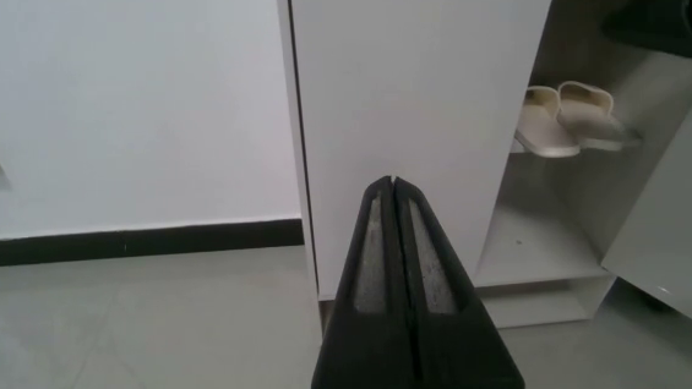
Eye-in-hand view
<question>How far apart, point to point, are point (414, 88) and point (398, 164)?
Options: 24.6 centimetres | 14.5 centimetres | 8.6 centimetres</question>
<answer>8.6 centimetres</answer>
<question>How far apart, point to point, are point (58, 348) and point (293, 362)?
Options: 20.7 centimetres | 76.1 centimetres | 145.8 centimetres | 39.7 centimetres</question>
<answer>39.7 centimetres</answer>
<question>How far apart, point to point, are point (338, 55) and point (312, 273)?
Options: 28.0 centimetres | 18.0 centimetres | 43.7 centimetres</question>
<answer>28.0 centimetres</answer>
